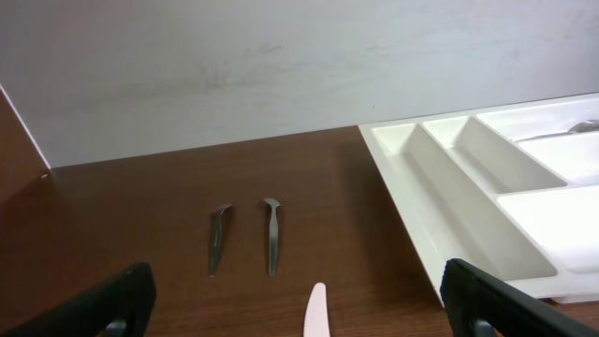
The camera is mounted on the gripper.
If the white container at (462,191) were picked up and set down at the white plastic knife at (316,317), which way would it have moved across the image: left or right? left
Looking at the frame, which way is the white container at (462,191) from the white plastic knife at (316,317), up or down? up
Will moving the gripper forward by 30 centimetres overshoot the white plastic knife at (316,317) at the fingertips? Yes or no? yes
